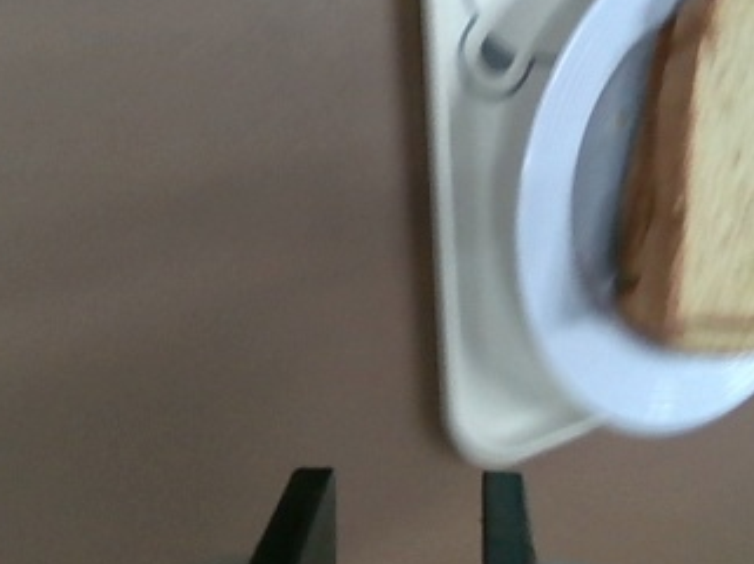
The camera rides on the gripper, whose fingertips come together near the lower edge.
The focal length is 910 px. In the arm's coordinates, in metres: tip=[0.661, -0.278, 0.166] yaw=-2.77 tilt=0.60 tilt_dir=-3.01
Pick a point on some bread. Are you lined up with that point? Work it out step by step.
Bread: pixel (752, 179)
Spot straight below the gripper: (151, 309)
Gap right in the image ≈ 0.213 m
Gap up in the image ≈ 0.029 m
Image right, in the arm's axes = (cos(yaw), sin(yaw)) = (cos(-2.77), sin(-2.77)) = (-0.932, -0.363)
Image up, in the arm's axes = (-sin(yaw), cos(yaw)) = (0.363, -0.932)
Move = gap right · image right + gap up · image up = 0.213 · (-0.932, -0.363) + 0.029 · (0.363, -0.932) = (-0.188, -0.104) m
Goal = tip + move = (0.661, -0.278) + (-0.188, -0.104) = (0.473, -0.382) m
Length of the move = √((-0.188)² + (-0.104)²) = 0.215 m
Lined up (within 0.02 m)? 0.215 ≥ 0.02, so no
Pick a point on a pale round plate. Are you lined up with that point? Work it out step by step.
Pale round plate: pixel (649, 388)
Spot straight below the gripper: (151, 309)
Gap right in the image ≈ 0.202 m
Gap up in the image ≈ -0.070 m
Image right, in the arm's axes = (cos(yaw), sin(yaw)) = (cos(-2.77), sin(-2.77)) = (-0.932, -0.363)
Image up, in the arm's axes = (-sin(yaw), cos(yaw)) = (0.363, -0.932)
Move = gap right · image right + gap up · image up = 0.202 · (-0.932, -0.363) + (-0.070) · (0.363, -0.932) = (-0.214, -0.008) m
Goal = tip + move = (0.661, -0.278) + (-0.214, -0.008) = (0.447, -0.286) m
Length of the move = √((-0.214)² + (-0.008)²) = 0.214 m
Lined up (within 0.02 m)? 0.214 ≥ 0.02, so no
